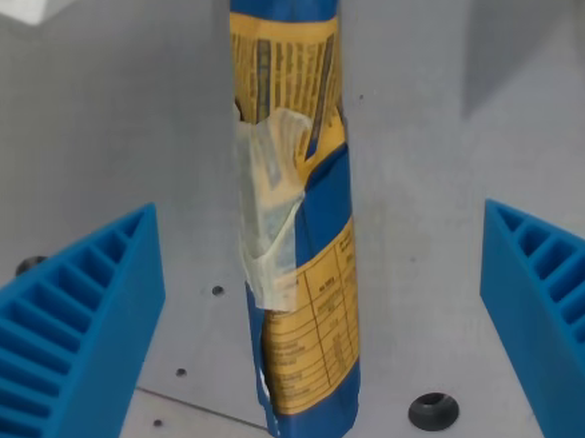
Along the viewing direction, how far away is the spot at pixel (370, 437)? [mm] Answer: Around 291 millimeters.
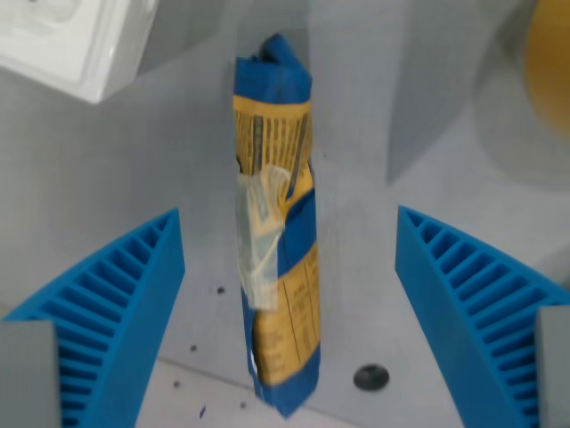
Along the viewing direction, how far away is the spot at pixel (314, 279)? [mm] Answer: Around 227 millimeters.
